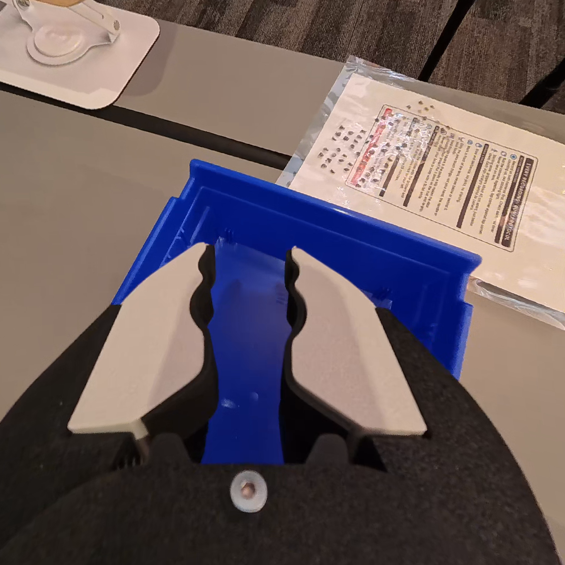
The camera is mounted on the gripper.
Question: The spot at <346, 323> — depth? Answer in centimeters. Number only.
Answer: 9.0

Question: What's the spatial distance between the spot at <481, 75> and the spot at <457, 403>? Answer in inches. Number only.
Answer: 69.9

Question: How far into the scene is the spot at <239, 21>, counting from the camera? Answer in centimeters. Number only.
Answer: 140.9

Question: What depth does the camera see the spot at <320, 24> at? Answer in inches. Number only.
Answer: 56.2

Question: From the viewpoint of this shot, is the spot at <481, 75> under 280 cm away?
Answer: yes

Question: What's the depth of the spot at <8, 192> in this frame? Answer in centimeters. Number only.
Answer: 31.2

